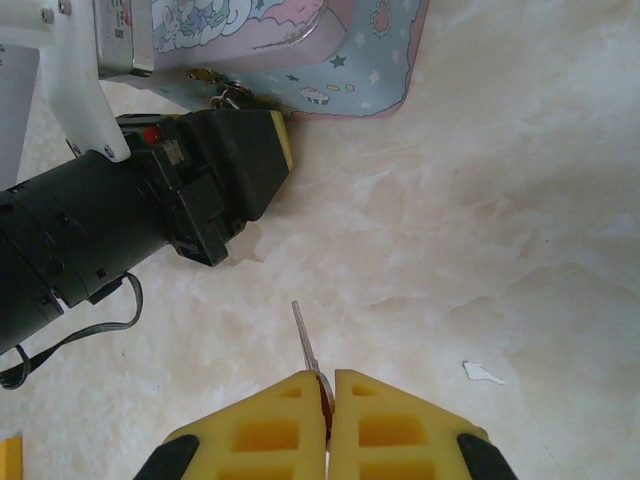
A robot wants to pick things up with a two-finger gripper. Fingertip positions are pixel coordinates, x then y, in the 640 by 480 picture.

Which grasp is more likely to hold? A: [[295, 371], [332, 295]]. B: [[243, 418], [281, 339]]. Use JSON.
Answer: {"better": "A", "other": "misses"}

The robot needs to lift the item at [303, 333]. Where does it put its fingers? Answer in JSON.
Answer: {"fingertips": [[289, 369], [327, 290]]}

